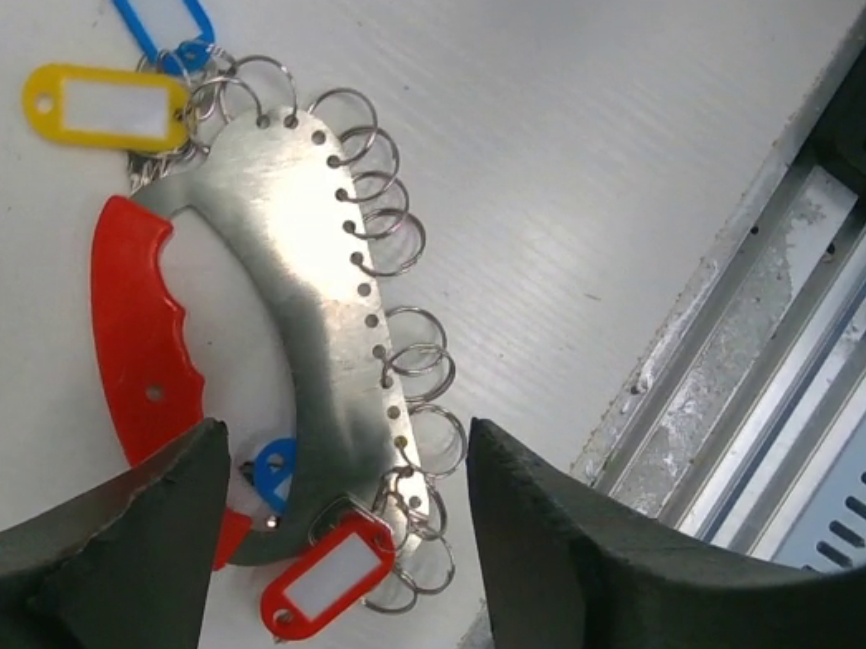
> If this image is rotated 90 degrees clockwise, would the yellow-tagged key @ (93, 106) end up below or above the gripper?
above
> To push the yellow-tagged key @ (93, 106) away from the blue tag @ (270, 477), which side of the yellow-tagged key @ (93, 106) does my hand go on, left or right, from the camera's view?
right
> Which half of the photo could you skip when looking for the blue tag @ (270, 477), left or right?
right
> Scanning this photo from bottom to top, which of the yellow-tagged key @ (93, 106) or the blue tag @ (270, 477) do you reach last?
the yellow-tagged key
